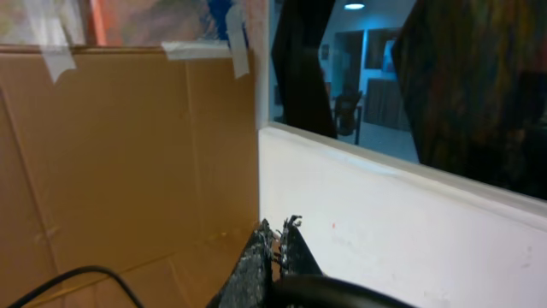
Camera distance of the spot at pixel (x=418, y=171)? Round it. Answer: 54 centimeters
In the actual world, the spot at pixel (x=115, y=15) is how far from the spot at pixel (x=418, y=171)? Round it. Answer: 75 centimeters
how far away is the spot at pixel (x=153, y=47) from the spot at pixel (x=31, y=35)
Round it. Answer: 24 centimeters
What's the straight distance from the spot at pixel (x=418, y=186) over to the spot at pixel (x=273, y=275)? Round it. Answer: 53 centimeters
From the camera's point of view, is the spot at pixel (x=115, y=15) or the spot at pixel (x=418, y=186) farther away? Answer: The spot at pixel (x=115, y=15)
Is the spot at pixel (x=57, y=38) farther from the camera than the spot at pixel (x=153, y=47)? Return a boolean. Answer: False
Report the depth value at the spot at pixel (x=273, y=275). Round it. Answer: 7 centimeters
